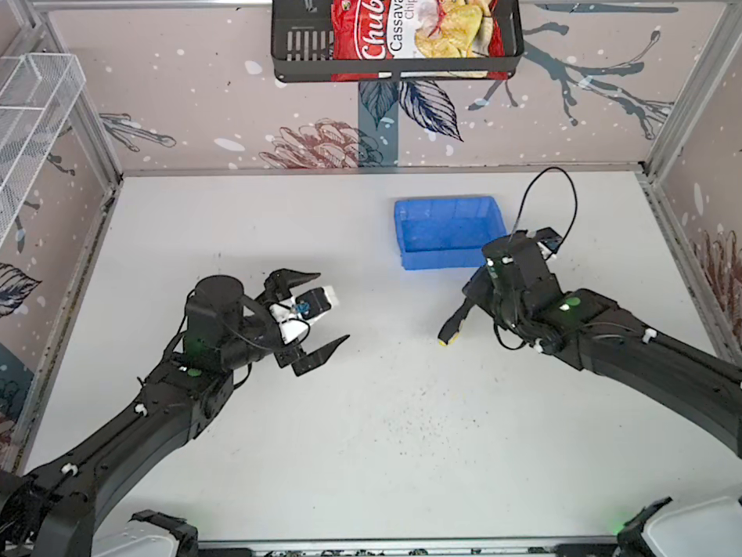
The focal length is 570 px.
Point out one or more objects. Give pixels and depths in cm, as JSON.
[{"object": "red cassava chips bag", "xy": [383, 11], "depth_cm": 89.2}, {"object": "blue plastic bin", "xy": [434, 234], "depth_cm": 110.6}]
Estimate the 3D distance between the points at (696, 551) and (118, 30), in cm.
111.9
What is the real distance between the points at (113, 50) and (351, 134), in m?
0.485
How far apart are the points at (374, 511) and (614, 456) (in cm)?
35.2
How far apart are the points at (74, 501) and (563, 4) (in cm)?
100.5
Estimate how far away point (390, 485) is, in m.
0.834
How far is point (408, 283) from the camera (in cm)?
105.4
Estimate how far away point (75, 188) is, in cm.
114.8
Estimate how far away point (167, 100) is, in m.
1.151
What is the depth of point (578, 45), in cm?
105.8
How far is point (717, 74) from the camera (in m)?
1.054
